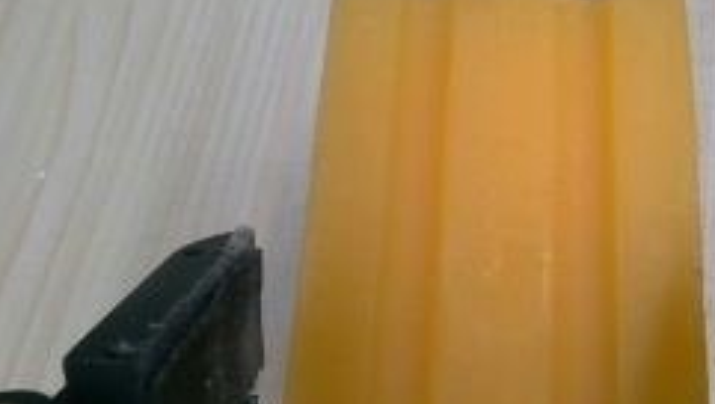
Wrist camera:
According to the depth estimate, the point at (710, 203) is 18.8 centimetres from the camera.
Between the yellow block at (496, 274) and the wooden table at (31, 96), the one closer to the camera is the yellow block.
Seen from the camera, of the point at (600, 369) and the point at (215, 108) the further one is the point at (215, 108).
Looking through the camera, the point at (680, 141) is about 11.0 centimetres away.
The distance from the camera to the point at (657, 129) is 11.1 centimetres.
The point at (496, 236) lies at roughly 11.0 centimetres from the camera.
